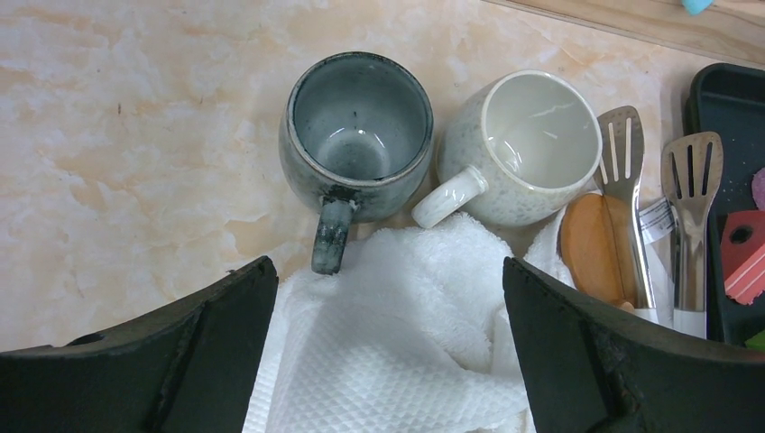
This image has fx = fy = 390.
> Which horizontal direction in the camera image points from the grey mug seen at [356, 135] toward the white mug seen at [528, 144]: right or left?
right
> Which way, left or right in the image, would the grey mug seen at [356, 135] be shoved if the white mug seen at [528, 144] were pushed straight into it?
left
